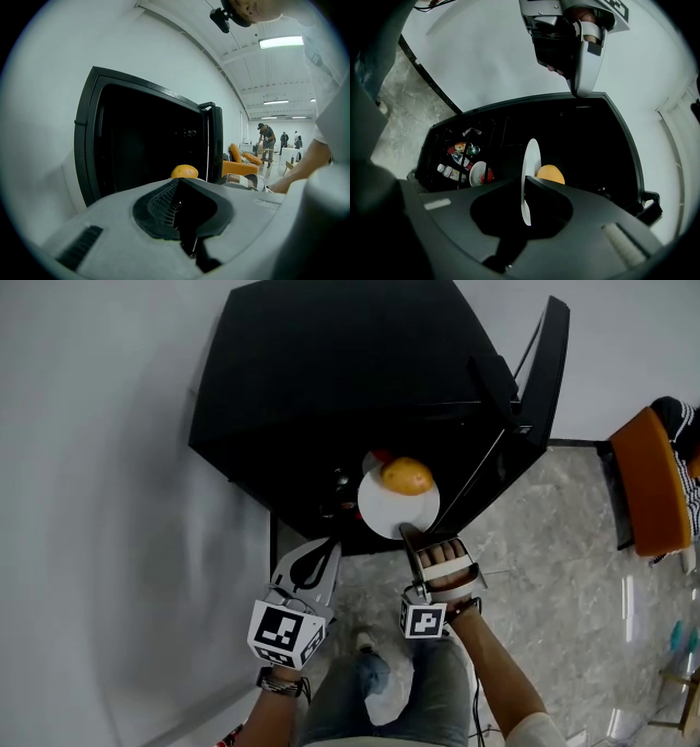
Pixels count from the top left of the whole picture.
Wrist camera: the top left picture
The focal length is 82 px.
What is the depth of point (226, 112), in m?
1.661
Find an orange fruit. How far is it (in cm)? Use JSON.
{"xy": [184, 172], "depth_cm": 24.2}
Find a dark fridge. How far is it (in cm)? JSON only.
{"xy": [143, 143], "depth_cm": 46.1}
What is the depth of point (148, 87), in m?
0.161
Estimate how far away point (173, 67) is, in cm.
74.6
